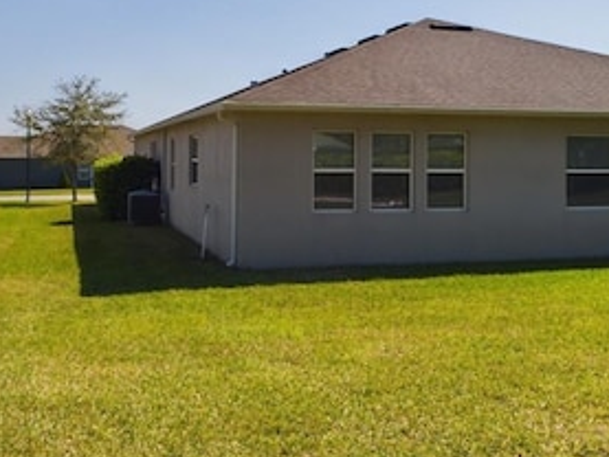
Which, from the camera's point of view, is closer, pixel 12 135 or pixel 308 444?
pixel 308 444

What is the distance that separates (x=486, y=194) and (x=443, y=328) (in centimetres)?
558

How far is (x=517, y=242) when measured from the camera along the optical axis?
13.6 m

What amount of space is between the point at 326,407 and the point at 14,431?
7.08 feet

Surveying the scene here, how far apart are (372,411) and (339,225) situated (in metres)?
7.10

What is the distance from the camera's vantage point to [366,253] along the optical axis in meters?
12.7

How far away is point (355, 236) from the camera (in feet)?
41.5

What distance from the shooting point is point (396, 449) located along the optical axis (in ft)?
16.1

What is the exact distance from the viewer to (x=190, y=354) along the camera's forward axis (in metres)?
7.05

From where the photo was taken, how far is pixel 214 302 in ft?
31.2

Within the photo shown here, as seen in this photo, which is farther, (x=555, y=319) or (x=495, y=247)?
(x=495, y=247)

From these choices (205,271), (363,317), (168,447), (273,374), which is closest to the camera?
(168,447)

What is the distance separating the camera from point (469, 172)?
13.2 m

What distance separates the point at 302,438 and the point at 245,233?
7.24 m

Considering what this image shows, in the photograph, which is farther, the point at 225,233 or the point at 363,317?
the point at 225,233

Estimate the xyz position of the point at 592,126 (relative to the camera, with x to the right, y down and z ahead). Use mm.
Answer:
(5081, -1846, 13744)

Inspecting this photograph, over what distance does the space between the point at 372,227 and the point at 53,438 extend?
8309mm

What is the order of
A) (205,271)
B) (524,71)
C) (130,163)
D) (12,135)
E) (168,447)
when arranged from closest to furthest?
1. (168,447)
2. (205,271)
3. (524,71)
4. (130,163)
5. (12,135)

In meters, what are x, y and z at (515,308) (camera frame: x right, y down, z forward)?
(2.48, 0.92, 9.34)

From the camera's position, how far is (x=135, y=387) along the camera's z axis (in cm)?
603

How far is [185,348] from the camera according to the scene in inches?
287

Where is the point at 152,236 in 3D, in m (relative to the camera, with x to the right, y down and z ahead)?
(-3.39, 0.15, 16.85)

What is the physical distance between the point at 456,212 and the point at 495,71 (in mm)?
3235
